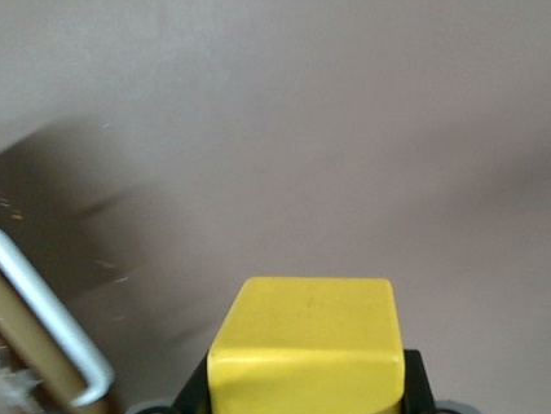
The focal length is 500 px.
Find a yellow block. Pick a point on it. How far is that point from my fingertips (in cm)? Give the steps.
Where the fingertips would meet: at (316, 378), depth ≈ 16.4 cm
Yellow block: at (304, 355), depth ≈ 12.8 cm
Ahead = object depth - fingertip depth = 12.8 - 16.4 = -3.6 cm
Right of the fingertips ≈ -0.1 cm
Down from the fingertips ≈ -1.9 cm
Total distance = √(ahead² + right² + down²) = √((-3.6)² + (-0.1)² + (-1.9)²) = 4.1 cm
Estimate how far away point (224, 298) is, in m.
0.548
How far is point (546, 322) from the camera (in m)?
0.561
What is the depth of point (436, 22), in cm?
46.9
